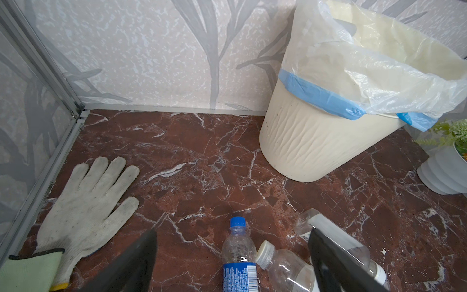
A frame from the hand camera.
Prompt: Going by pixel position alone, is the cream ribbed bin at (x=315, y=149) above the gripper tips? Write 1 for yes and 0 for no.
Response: 1

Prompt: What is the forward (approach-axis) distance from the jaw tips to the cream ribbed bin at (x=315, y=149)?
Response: 22.0 centimeters

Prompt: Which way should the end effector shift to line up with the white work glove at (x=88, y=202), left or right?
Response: left

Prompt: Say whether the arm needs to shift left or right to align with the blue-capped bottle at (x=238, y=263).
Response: right

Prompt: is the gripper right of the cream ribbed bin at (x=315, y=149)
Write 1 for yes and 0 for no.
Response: 0

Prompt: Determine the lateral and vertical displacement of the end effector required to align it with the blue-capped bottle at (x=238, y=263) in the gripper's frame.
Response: right: 1.2 centimeters, then down: 18.7 centimeters

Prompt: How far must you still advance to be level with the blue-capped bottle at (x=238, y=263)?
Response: 9.4 centimeters

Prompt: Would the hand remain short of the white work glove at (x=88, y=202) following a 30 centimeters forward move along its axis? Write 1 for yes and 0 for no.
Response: 0

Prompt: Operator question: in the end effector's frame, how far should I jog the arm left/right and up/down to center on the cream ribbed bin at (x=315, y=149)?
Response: right: 16.6 centimeters, then down: 6.3 centimeters

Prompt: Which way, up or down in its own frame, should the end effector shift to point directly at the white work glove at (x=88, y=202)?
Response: down

